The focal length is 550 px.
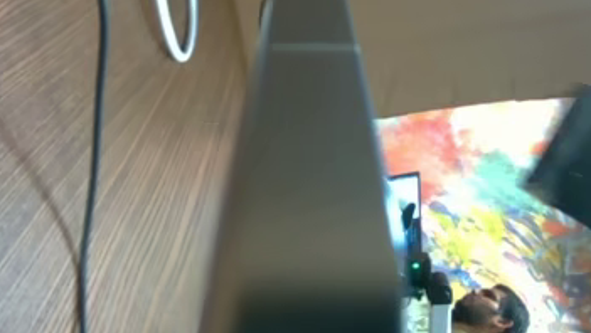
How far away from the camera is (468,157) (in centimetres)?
249.6

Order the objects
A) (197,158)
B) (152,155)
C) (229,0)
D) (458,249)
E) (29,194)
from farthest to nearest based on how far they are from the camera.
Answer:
1. (458,249)
2. (229,0)
3. (197,158)
4. (152,155)
5. (29,194)

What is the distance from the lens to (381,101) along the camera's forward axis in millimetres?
926

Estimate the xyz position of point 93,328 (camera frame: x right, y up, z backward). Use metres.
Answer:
(-0.110, -0.089, -0.300)

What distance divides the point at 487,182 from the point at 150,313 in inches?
94.83

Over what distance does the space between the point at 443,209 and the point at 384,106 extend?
1.807m

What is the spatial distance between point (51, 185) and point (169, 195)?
0.585 feet

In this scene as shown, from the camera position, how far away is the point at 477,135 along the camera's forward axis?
2450mm

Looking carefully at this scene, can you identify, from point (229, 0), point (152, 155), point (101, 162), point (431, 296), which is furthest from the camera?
point (431, 296)

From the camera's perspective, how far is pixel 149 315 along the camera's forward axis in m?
0.381

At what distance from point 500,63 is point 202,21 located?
20.25 inches

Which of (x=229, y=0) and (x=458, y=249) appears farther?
(x=458, y=249)

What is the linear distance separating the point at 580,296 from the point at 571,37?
8.485ft

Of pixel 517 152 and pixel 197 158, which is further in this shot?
pixel 517 152

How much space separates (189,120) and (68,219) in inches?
9.79

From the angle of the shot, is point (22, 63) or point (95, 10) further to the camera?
point (95, 10)

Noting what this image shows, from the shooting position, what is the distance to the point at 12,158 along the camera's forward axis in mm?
241

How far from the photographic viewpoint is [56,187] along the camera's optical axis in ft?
0.900

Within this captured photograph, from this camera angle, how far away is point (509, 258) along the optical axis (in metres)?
2.807

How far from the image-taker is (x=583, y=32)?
849 mm

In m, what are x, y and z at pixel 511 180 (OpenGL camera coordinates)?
(1.026, -0.067, -2.586)

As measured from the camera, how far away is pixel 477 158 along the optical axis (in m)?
2.506

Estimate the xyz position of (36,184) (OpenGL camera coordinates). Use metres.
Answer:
(-0.122, -0.008, -0.258)
